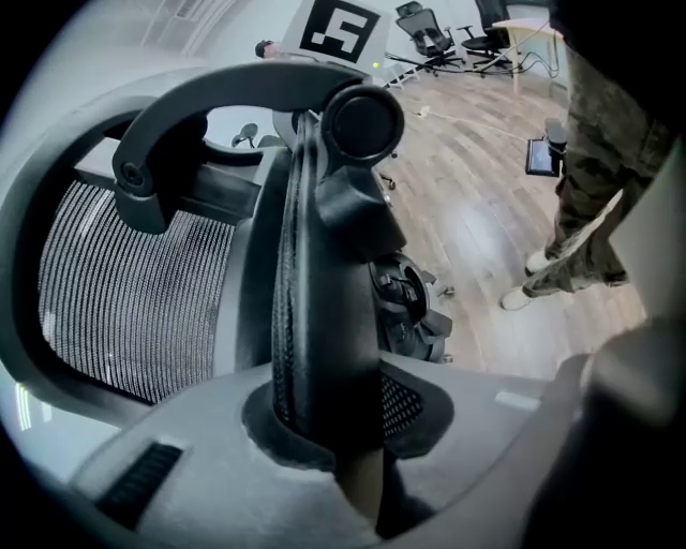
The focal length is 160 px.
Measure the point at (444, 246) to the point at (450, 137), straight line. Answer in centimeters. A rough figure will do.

106 cm.

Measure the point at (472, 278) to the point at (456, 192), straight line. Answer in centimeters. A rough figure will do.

61 cm.

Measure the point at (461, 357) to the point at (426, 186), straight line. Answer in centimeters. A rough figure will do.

120 cm.

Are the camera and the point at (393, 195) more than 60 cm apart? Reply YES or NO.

YES.

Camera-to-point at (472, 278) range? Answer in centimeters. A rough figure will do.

78 cm.

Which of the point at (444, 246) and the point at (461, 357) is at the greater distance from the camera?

The point at (444, 246).

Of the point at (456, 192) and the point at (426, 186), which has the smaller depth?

The point at (456, 192).

